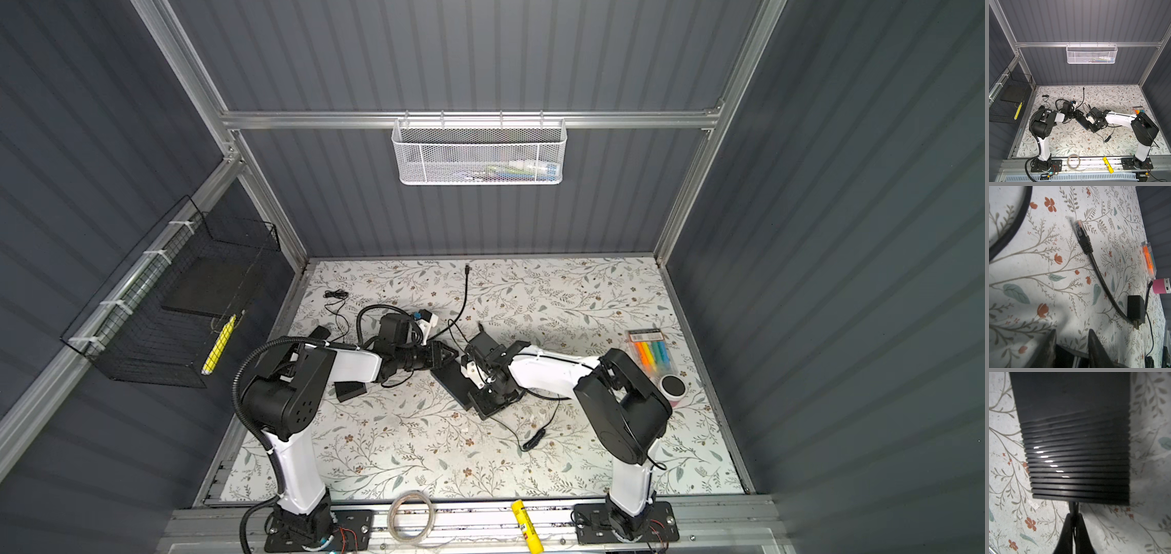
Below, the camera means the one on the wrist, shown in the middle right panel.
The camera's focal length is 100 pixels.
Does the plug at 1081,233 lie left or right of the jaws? Right, as far as I can tell.
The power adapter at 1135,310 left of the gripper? no
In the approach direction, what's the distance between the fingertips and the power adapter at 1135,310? 10 cm.
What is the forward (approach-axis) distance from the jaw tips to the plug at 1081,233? Roughly 8 cm.
